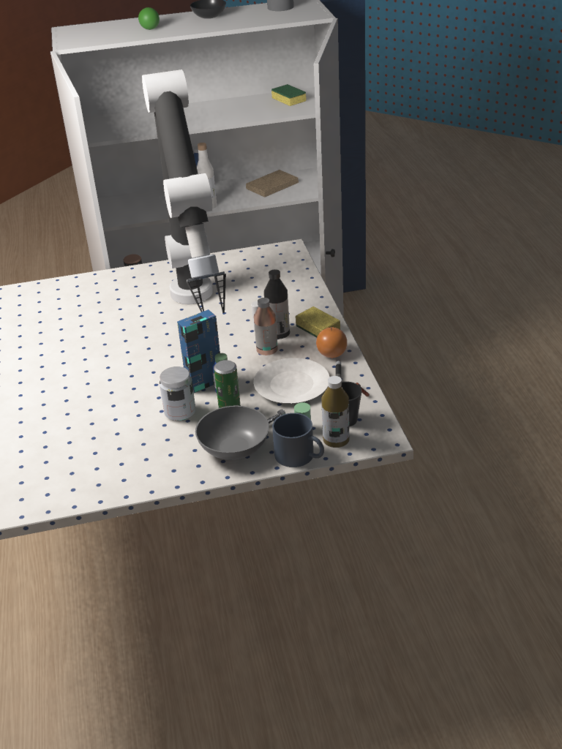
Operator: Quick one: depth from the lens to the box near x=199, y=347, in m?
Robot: 2.33 metres
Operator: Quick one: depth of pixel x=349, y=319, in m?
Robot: 3.94 metres
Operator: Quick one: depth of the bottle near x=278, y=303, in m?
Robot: 2.50 metres
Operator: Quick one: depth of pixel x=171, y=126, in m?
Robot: 2.36 metres
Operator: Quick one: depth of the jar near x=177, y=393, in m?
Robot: 2.25 metres
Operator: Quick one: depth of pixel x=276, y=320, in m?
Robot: 2.53 metres
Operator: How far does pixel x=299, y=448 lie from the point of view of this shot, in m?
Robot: 2.11 metres
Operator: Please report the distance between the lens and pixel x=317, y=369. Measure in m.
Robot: 2.42 metres
